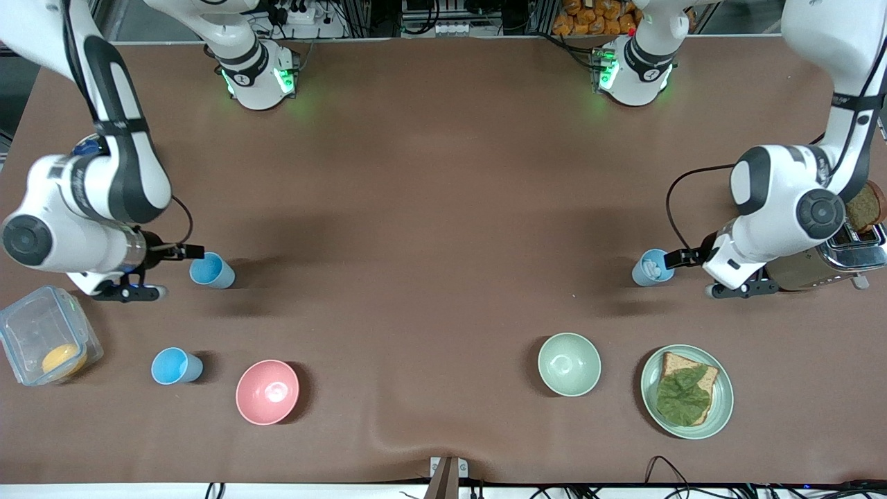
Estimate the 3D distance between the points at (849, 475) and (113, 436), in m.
1.54
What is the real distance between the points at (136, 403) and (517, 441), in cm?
84.4
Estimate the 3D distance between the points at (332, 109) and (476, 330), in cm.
73.4
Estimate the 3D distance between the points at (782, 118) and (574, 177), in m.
0.61
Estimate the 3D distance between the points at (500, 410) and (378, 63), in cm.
99.5
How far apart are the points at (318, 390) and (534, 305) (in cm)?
52.8
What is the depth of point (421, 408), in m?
1.00
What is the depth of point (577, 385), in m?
0.99
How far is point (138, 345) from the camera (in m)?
1.06
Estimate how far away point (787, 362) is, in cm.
101.5
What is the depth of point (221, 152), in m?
1.24
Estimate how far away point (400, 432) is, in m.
0.98
